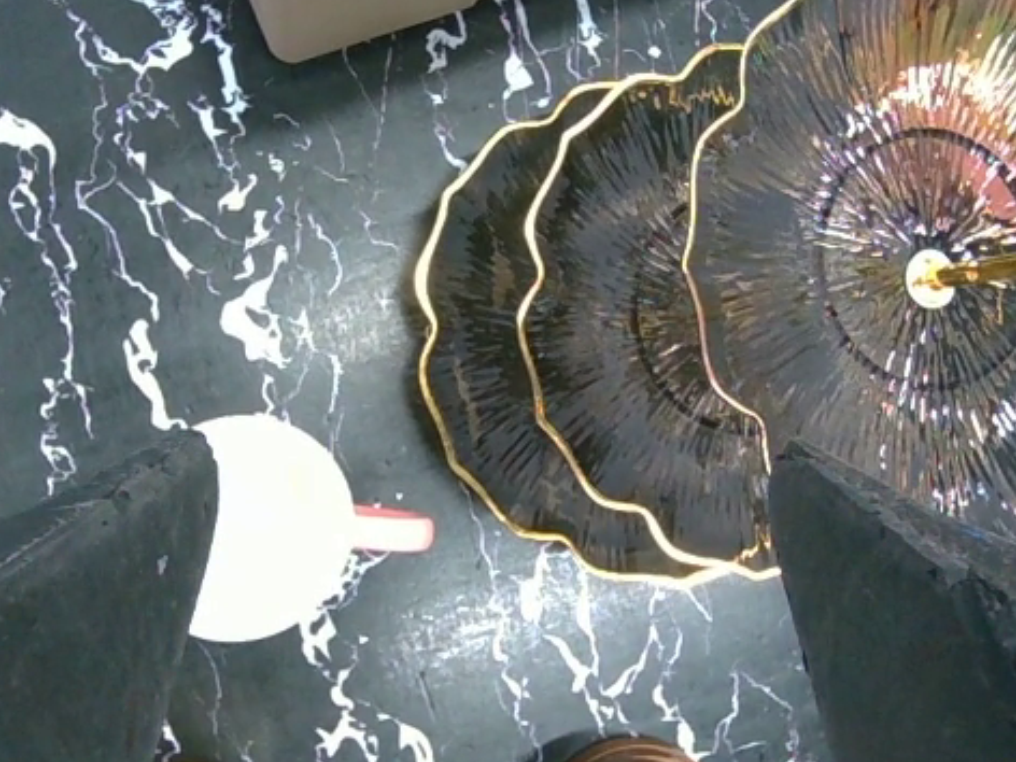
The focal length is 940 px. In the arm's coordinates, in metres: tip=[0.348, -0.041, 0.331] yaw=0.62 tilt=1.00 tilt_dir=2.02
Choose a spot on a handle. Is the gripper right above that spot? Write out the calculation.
Handle: pixel (390, 530)
Going straight down, the gripper lands at: (335, 436)
Offset right in the picture ≈ 0.016 m
Offset up in the picture ≈ -0.036 m
Picture right, in the arm's axes = (cos(yaw), sin(yaw)) = (cos(0.62), sin(0.62)) = (0.814, 0.581)
Picture up, in the arm's axes = (-sin(yaw), cos(yaw)) = (-0.581, 0.814)
Move = offset right · picture right + offset up · picture up = 0.016 · (0.814, 0.581) + (-0.036) · (-0.581, 0.814) = (0.034, -0.020) m
New position = tip + move = (0.348, -0.041) + (0.034, -0.020) = (0.382, -0.061) m
Distance to move = √(0.034² + (-0.020)²) = 0.039 m
Lined up (within 0.02 m)? 0.039 ≥ 0.02, so no
